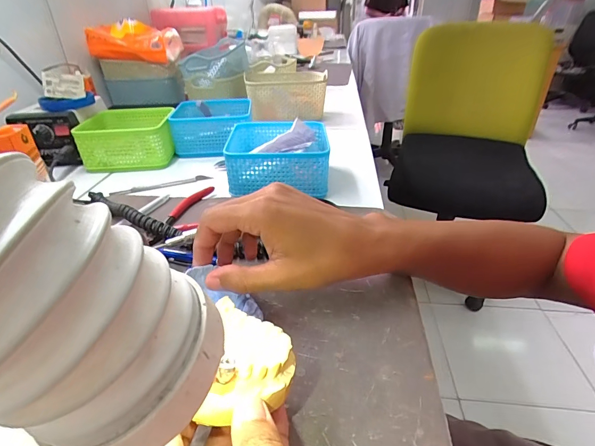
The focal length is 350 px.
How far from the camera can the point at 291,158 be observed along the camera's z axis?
0.418m

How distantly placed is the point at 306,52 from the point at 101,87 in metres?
1.159

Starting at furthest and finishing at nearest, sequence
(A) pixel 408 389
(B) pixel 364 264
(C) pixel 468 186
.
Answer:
(C) pixel 468 186
(B) pixel 364 264
(A) pixel 408 389

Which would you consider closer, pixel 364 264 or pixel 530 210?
pixel 364 264

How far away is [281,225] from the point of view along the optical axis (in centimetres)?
24.0

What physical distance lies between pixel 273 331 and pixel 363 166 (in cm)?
36.6

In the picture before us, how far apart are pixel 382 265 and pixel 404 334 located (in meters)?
0.053

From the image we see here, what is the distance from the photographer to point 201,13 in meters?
0.871

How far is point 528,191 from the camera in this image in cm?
112.6

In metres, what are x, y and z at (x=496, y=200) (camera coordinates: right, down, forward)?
(0.624, -0.069, 1.126)

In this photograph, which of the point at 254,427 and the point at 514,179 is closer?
the point at 254,427

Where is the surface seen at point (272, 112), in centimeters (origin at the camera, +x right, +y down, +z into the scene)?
(-5.3, -22.7, 73.0)

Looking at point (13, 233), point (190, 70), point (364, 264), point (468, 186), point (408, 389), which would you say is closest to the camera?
point (13, 233)

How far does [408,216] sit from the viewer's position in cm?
113.9

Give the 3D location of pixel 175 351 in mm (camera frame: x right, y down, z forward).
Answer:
(-35, 36, 98)

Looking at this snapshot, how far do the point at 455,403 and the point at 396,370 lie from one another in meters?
0.968

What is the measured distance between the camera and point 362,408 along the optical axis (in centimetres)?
21.3

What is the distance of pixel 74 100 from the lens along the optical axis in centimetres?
53.5

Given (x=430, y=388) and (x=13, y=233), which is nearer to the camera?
(x=13, y=233)

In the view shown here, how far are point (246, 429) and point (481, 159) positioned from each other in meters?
1.403

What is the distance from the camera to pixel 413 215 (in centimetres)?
115.2

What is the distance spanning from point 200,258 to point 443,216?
1074 millimetres

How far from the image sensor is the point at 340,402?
21.6cm
